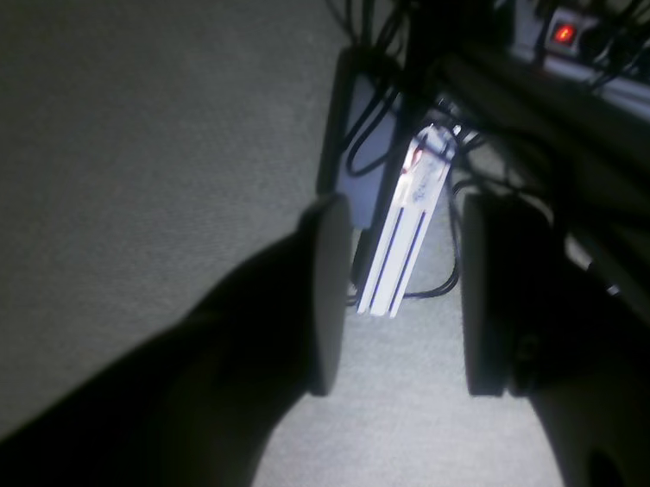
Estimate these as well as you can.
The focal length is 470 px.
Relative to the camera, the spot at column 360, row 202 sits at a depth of 594 millimetres.
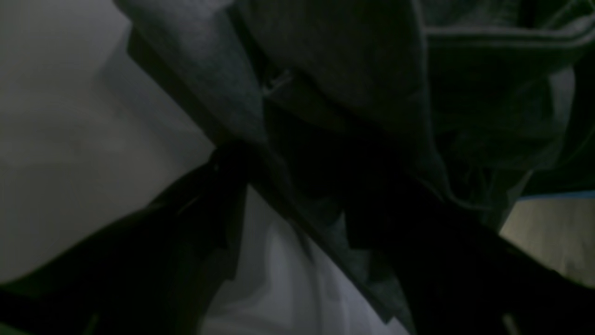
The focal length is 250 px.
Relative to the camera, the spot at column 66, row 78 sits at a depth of 92 millimetres.
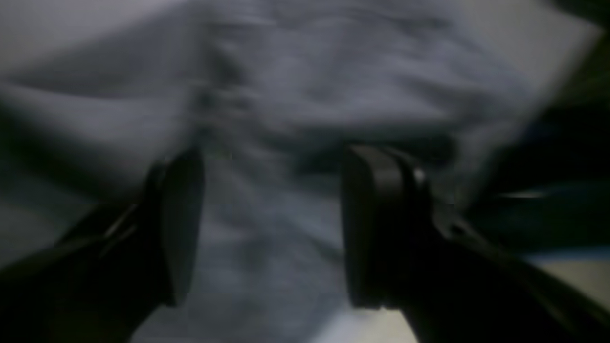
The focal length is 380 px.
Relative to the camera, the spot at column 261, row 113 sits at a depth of 221 millimetres.
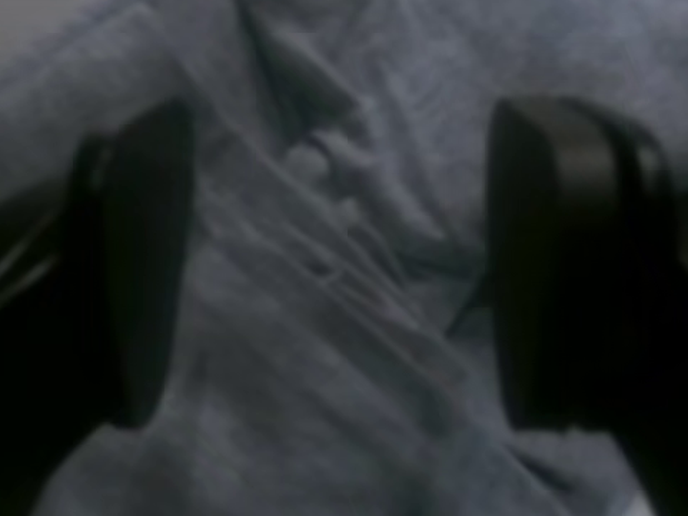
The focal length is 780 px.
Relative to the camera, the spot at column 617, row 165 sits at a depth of 81 millimetres.
